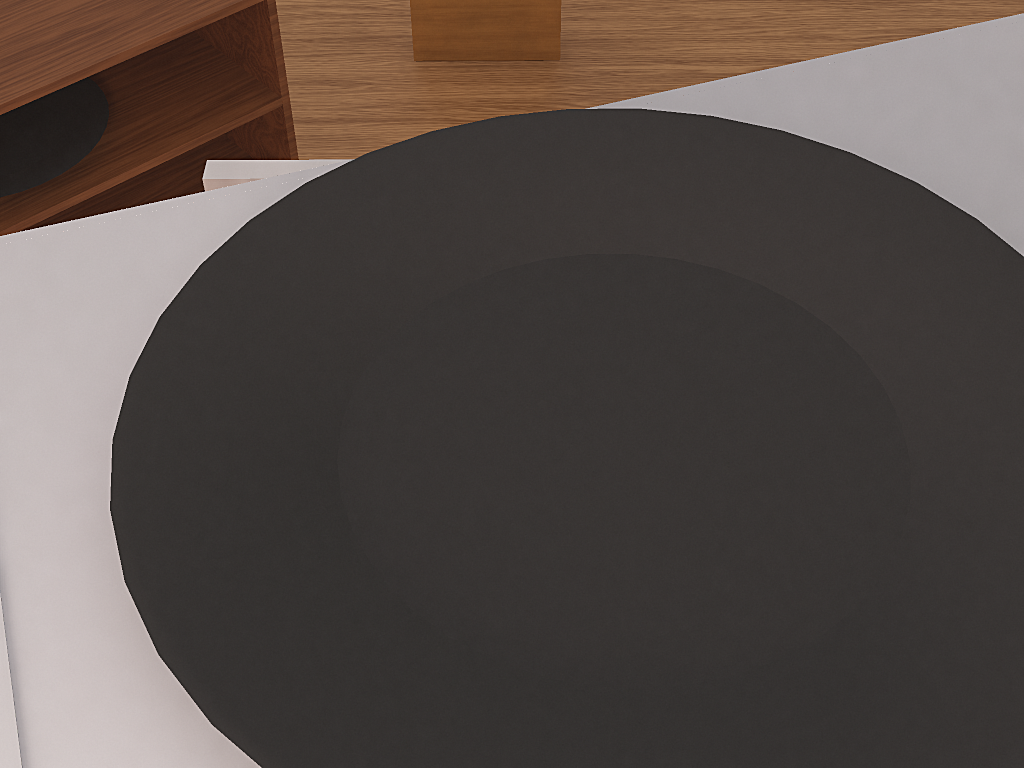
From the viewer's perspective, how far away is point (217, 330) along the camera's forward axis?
1.188 ft

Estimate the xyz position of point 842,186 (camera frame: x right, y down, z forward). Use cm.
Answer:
(9.3, -5.6, 39.9)

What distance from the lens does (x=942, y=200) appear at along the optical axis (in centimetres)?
39.2

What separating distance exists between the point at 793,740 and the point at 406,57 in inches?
99.41

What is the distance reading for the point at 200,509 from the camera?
0.323 m

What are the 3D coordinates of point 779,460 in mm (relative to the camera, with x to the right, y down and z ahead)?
(65, 19, 344)

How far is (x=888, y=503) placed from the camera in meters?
0.334

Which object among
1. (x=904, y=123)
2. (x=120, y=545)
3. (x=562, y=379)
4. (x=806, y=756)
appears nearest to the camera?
(x=806, y=756)

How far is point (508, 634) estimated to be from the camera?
31.0cm

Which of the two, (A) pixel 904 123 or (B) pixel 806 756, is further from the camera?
(A) pixel 904 123

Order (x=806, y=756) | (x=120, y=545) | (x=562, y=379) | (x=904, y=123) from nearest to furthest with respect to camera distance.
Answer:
(x=806, y=756), (x=120, y=545), (x=562, y=379), (x=904, y=123)

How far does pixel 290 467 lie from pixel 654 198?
13.5 centimetres

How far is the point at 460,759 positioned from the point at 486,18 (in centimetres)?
245.4

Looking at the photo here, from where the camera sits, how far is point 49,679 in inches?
12.11

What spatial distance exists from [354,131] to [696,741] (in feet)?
7.661

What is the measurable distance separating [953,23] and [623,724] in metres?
2.723

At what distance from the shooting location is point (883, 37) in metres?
2.732

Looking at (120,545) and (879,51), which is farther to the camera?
(879,51)

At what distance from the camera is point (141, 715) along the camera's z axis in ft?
0.989

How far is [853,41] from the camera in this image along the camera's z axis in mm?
2723

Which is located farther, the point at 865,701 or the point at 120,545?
the point at 120,545

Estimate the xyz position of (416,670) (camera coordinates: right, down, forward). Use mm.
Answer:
(-20, 60, 299)

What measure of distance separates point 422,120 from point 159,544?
2305 mm
